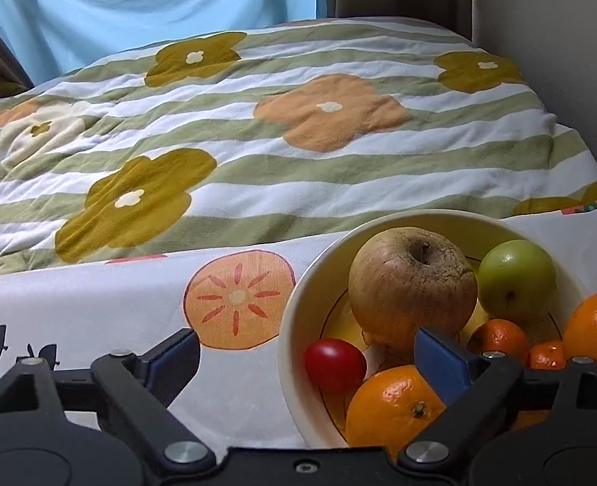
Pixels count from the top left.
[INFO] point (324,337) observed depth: 25.0 cm.
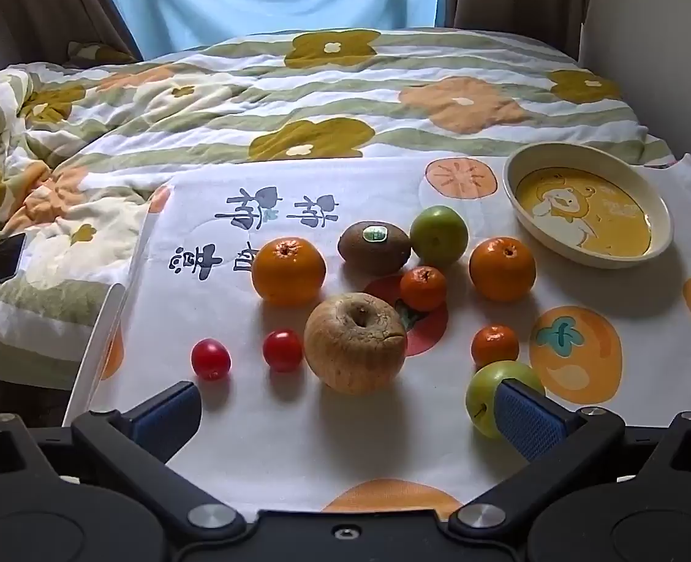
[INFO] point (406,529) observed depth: 6.0 cm.
